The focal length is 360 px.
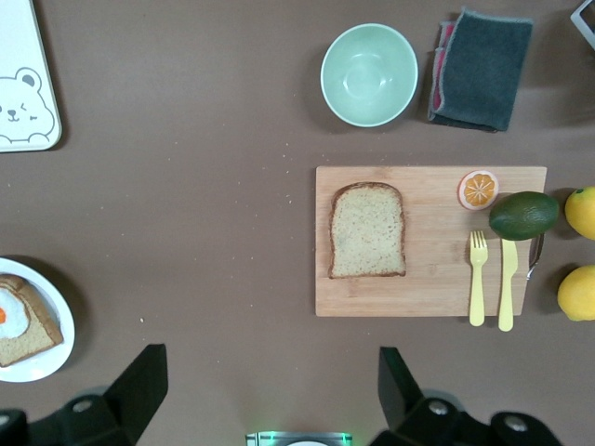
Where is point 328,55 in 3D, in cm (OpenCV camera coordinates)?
(3.5, -20.7, 43.7)

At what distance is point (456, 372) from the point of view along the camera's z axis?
0.61 m

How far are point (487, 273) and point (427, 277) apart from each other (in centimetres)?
9.2

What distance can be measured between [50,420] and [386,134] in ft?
1.61

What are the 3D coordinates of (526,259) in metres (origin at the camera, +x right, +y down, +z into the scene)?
(0.344, 0.053, 0.542)

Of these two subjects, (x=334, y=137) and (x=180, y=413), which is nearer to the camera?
(x=334, y=137)

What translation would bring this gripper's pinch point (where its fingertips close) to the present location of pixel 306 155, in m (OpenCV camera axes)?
(0.020, -0.160, 0.358)

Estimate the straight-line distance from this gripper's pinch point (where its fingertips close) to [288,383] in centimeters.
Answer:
51.4

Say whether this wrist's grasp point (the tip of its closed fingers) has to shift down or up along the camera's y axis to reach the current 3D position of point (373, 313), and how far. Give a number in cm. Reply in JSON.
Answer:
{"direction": "down", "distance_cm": 8.2}

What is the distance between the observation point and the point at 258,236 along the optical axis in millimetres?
556

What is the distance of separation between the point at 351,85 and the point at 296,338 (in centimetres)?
40.5

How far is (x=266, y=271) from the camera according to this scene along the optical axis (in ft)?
1.88

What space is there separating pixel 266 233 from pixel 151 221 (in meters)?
0.18

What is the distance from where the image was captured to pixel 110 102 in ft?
1.67

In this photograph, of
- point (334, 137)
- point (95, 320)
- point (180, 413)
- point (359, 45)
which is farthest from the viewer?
point (180, 413)

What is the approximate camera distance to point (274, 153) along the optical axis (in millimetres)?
522

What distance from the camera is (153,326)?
604mm

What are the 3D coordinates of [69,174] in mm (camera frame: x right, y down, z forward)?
(-347, -76, 536)

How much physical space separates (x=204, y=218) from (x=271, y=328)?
8.35 inches

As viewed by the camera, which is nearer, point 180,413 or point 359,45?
point 359,45

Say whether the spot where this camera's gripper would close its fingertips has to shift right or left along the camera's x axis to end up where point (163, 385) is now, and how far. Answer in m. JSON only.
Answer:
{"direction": "left", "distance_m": 0.046}

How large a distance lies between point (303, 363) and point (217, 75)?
477 millimetres

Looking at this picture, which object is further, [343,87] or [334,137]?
[334,137]

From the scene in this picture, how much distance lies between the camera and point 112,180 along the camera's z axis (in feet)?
1.76

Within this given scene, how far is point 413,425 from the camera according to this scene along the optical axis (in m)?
0.10

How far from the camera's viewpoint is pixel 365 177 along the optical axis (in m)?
0.51

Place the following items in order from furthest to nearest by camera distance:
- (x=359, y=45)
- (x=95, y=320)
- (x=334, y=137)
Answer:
(x=95, y=320), (x=334, y=137), (x=359, y=45)
